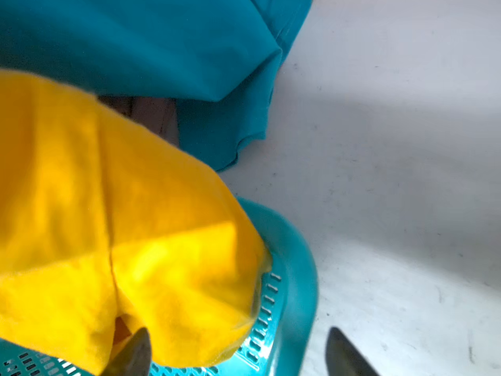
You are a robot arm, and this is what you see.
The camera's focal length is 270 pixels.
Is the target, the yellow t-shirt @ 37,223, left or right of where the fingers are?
Left

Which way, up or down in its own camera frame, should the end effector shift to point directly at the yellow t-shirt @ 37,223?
Up

